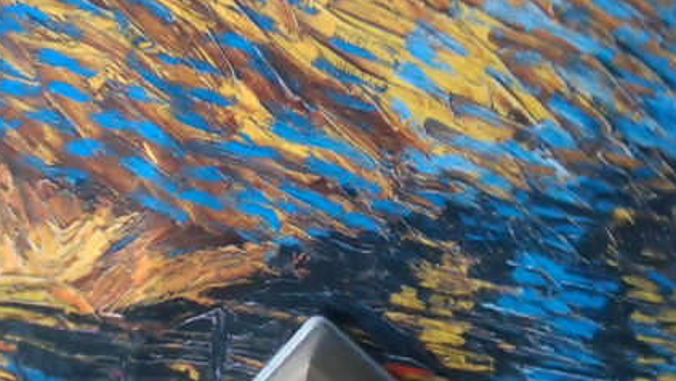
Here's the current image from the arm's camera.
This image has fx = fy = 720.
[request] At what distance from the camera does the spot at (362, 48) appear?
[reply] ~0.403 m.
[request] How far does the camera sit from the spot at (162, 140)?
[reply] ~0.400 m.
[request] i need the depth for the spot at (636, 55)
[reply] ~0.401 m.
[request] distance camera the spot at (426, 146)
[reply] ~0.404 m.
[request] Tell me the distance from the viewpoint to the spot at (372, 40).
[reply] ~0.403 m.
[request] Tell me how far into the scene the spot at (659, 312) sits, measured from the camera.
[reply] ~0.403 m.
